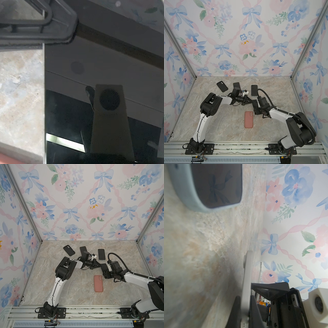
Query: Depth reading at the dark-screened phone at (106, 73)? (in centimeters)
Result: 9.9 cm
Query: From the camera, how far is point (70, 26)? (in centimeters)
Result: 10.0 cm
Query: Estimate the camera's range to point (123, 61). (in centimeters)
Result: 9.9 cm
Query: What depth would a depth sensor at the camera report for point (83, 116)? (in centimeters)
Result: 9.8 cm
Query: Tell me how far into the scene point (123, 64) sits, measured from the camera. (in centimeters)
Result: 9.9 cm
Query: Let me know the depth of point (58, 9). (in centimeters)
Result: 9.9 cm
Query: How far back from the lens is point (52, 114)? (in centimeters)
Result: 10.2 cm
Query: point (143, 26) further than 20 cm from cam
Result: No
